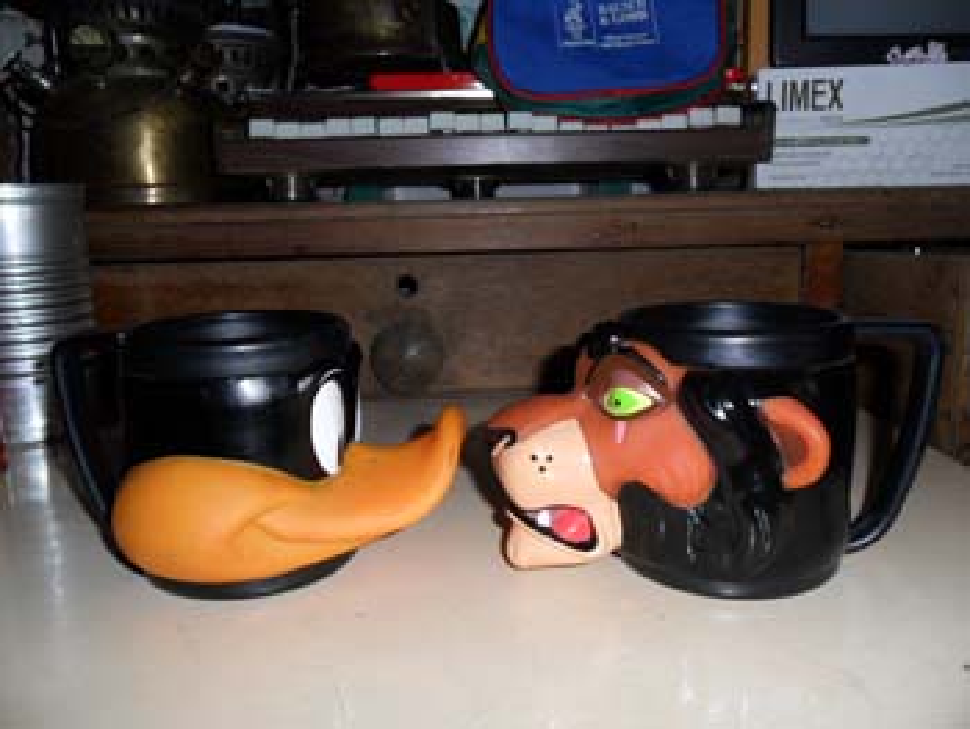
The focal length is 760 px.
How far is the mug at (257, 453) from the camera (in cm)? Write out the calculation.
Opposite edges: (62, 427), (465, 427)
Actual span ≈ 16.5 cm
Span in pixels = 465 − 62 = 403 px
Depth = focal length × actual span ÷ span in pixels = 760 × 16.5 ÷ 403 = 31.1 cm
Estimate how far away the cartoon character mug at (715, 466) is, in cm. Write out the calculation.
Opposite edges: (489, 449), (925, 449)
Actual span ≈ 17.5 cm
Span in pixels = 925 − 489 = 436 px
Depth = focal length × actual span ÷ span in pixels = 760 × 17.5 ÷ 436 = 30.5 cm
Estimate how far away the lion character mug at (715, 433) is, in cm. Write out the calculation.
Opposite edges: (489, 445), (927, 445)
Actual span ≈ 17.6 cm
Span in pixels = 927 − 489 = 438 px
Depth = focal length × actual span ÷ span in pixels = 760 × 17.6 ÷ 438 = 30.5 cm
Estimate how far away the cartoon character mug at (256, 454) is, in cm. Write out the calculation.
Opposite edges: (62, 426), (464, 426)
Actual span ≈ 16.5 cm
Span in pixels = 464 − 62 = 402 px
Depth = focal length × actual span ÷ span in pixels = 760 × 16.5 ÷ 402 = 31.2 cm
